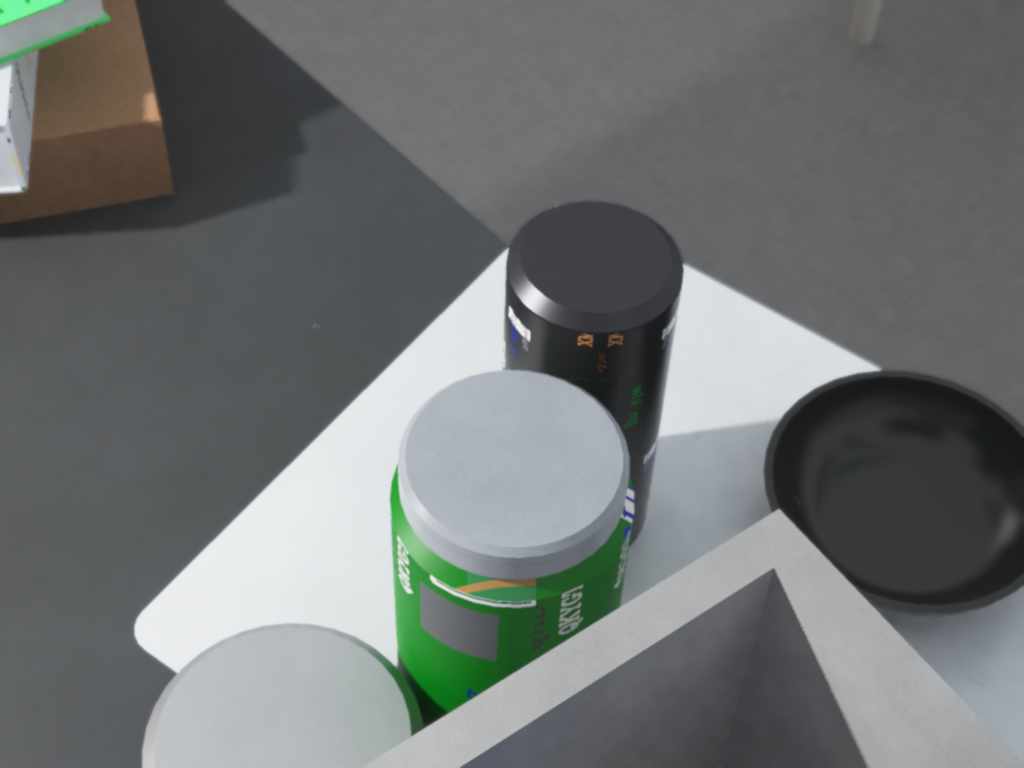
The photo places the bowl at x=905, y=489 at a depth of 62 cm.
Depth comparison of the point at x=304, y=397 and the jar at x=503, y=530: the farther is the point at x=304, y=397.
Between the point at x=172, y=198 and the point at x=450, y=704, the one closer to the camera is the point at x=450, y=704.
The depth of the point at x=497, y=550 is 47 cm.
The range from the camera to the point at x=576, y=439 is 49 cm.
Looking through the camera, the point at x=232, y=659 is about 54 cm away.
